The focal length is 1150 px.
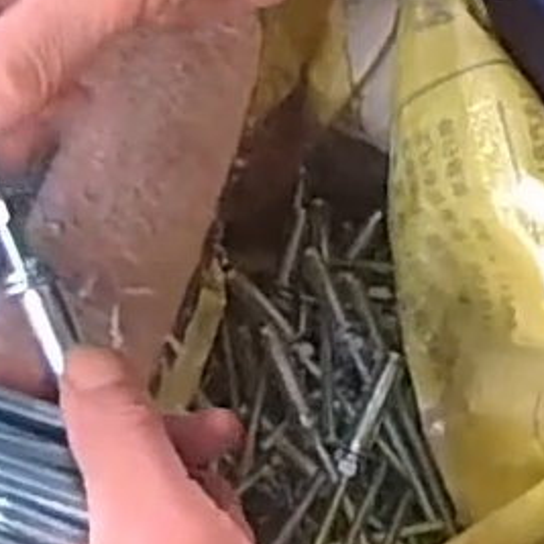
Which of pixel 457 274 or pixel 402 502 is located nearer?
pixel 457 274

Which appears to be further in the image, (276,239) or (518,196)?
(276,239)

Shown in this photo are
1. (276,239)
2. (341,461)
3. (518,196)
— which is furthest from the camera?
(276,239)

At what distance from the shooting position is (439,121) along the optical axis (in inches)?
18.72

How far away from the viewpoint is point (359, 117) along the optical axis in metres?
0.576

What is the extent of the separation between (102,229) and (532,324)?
0.623 ft

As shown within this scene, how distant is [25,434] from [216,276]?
0.735 feet

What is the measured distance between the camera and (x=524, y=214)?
1.496 ft

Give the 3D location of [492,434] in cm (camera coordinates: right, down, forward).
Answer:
(8.2, 6.0, 42.7)

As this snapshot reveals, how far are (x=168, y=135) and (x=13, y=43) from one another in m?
0.127

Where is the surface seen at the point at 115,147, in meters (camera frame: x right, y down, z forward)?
(-0.050, -0.040, 0.366)

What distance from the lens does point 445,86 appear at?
472 millimetres

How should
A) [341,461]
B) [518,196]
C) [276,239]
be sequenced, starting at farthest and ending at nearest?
[276,239] → [341,461] → [518,196]

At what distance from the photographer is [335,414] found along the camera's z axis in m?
0.555

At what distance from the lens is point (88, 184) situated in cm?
35.8

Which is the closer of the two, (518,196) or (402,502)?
(518,196)

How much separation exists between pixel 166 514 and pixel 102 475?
1.9cm

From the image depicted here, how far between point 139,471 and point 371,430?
0.282 meters

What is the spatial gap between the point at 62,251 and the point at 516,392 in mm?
178

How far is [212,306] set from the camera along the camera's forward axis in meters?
0.500

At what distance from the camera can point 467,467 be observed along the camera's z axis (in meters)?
0.451

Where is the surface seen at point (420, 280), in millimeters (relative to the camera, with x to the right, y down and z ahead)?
(64, 3, 498)

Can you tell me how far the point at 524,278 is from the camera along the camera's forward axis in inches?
18.13
